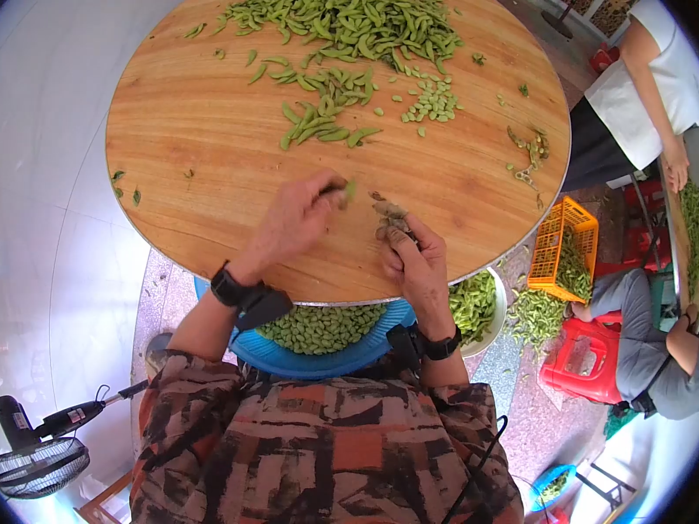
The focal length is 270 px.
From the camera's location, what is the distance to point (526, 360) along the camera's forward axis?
1089 millimetres

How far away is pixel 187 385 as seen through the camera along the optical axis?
0.262 metres

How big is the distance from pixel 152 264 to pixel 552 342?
2158mm

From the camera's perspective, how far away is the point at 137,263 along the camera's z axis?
0.984 metres

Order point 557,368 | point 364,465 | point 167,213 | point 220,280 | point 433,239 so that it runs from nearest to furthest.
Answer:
point 364,465
point 220,280
point 433,239
point 167,213
point 557,368

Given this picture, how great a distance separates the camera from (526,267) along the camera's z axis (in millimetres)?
1130

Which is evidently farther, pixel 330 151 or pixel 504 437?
pixel 504 437

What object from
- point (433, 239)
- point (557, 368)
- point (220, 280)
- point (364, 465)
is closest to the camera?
point (364, 465)

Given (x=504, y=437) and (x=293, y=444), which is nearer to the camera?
(x=293, y=444)

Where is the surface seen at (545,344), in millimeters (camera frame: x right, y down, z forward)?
(1052, 452, 1100)

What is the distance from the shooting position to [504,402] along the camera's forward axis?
109.5 cm

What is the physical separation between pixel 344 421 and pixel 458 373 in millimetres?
189

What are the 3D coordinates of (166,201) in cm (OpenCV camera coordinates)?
(-30.3, -9.9, 36.2)

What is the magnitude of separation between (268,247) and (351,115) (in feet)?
0.861

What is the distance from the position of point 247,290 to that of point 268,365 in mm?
160

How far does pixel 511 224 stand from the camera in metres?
0.370

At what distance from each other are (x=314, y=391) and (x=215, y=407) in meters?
0.134

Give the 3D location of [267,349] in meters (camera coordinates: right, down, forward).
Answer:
(-0.138, 0.152, 0.428)

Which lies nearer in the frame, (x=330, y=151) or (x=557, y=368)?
(x=330, y=151)

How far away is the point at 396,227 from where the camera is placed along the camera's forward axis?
30.3 cm

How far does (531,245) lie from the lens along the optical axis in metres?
1.125

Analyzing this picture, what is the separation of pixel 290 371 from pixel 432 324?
0.214 metres

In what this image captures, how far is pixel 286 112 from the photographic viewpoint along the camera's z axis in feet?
1.203
